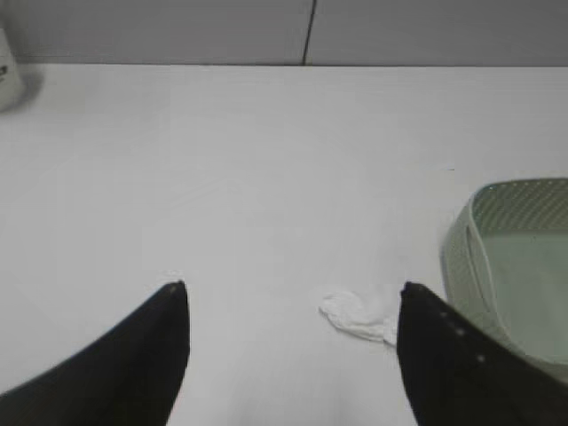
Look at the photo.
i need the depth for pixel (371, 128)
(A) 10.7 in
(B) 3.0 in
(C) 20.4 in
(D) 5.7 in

C

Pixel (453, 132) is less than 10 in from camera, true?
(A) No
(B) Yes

A

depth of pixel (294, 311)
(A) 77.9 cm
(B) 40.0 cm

B

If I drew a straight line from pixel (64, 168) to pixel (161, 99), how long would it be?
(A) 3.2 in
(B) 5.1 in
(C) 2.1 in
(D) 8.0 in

B

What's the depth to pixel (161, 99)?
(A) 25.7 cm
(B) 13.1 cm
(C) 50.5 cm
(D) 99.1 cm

C

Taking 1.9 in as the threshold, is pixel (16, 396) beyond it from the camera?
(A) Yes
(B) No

A

